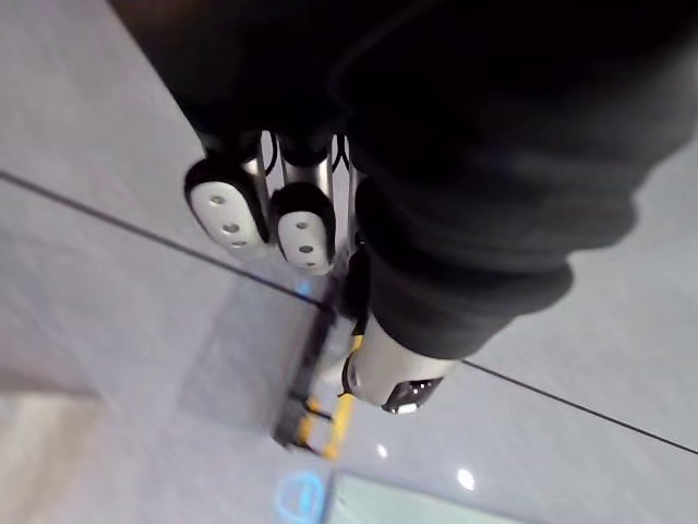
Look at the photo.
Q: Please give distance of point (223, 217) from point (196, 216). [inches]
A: 0.3 inches
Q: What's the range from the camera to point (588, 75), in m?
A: 0.067 metres
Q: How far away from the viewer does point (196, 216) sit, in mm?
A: 119 millimetres
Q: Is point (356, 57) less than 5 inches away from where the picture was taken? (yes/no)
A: yes
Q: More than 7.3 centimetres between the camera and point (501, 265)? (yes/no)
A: yes
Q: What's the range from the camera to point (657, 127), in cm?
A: 7.0 centimetres
